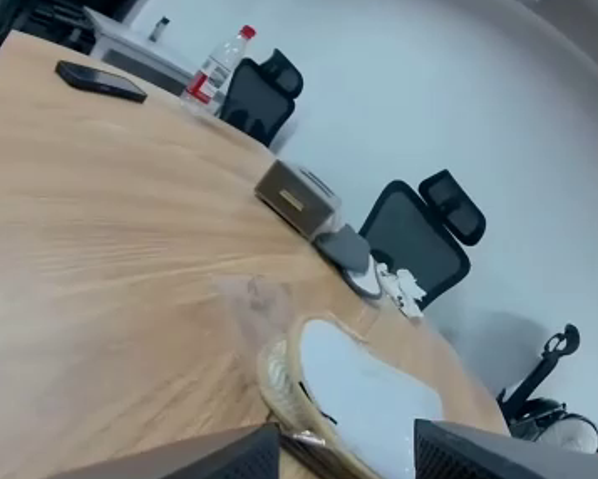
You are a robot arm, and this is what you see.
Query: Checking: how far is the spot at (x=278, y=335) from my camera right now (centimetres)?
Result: It's 18.6 centimeters away.
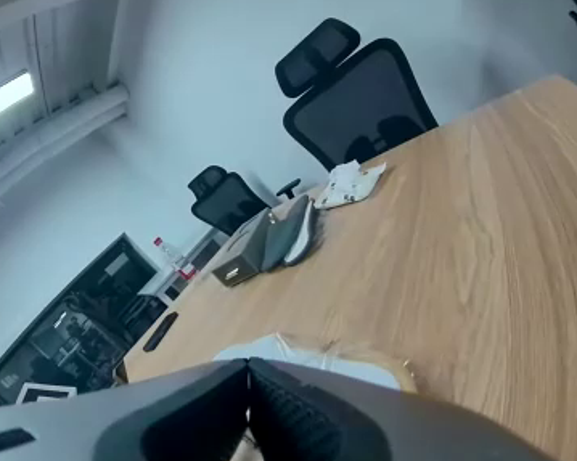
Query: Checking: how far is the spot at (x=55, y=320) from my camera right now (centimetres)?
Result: It's 174.9 centimeters away.
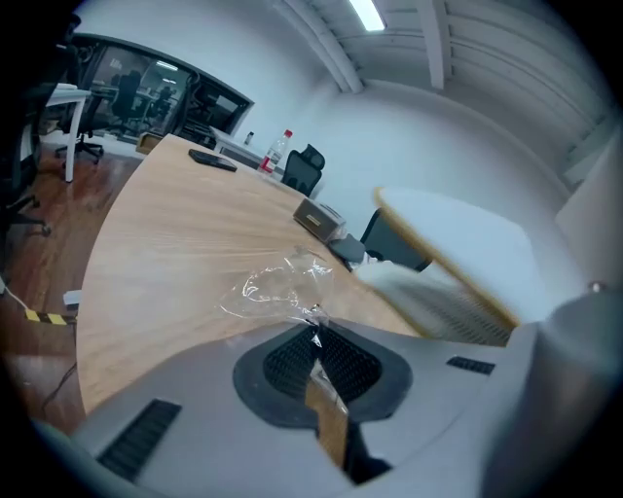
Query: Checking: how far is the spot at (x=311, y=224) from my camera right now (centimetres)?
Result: It's 39.2 centimeters away.
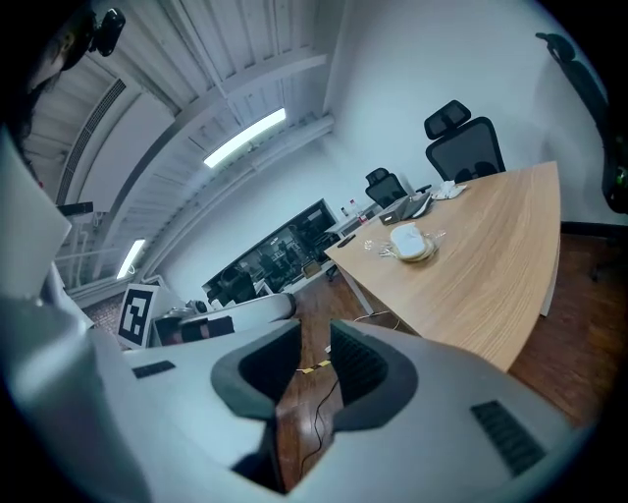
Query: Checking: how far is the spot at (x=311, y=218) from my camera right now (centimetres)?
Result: It's 322.9 centimeters away.
